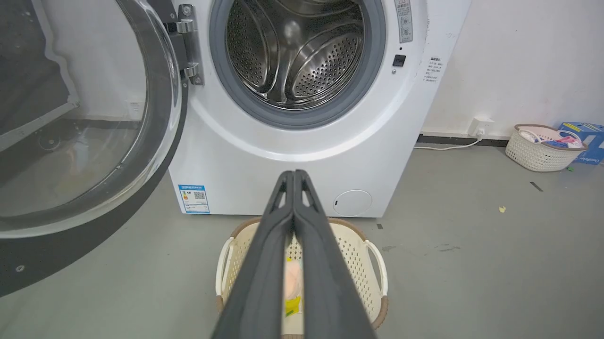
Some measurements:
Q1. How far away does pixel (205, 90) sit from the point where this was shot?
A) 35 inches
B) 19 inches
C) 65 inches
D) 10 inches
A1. B) 19 inches

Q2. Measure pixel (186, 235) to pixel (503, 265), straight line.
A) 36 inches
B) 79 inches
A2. A) 36 inches

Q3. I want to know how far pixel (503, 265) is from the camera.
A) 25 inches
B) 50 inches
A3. A) 25 inches

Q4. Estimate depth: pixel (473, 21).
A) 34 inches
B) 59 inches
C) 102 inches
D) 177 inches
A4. A) 34 inches

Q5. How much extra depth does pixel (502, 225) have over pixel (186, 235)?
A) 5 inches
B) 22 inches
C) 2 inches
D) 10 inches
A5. A) 5 inches

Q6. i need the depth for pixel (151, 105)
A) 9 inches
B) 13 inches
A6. B) 13 inches

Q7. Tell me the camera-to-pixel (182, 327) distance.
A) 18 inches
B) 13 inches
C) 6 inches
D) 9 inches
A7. A) 18 inches

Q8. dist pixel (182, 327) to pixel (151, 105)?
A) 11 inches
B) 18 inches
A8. B) 18 inches

